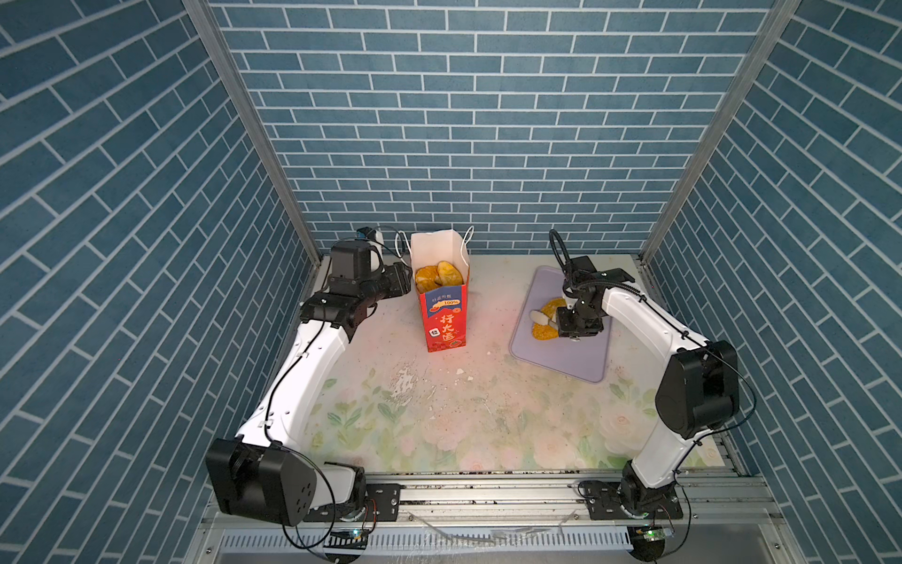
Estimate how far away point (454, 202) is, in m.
1.111
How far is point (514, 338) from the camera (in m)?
1.019
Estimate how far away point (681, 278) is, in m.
1.082
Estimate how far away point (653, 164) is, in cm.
101.5
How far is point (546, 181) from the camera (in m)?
1.053
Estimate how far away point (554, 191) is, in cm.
107.7
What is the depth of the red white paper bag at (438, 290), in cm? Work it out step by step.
Edge pixels: (434, 231), (443, 350)
Actual size ~ 33.1 cm
Size in pixels = sqrt((443 - 434)**2 + (350 - 231)**2) = 119 px
Focal length ~ 350 px
Depth = focal length * actual size / size in pixels = 350 * 33.1 / 119 = 97.4 cm
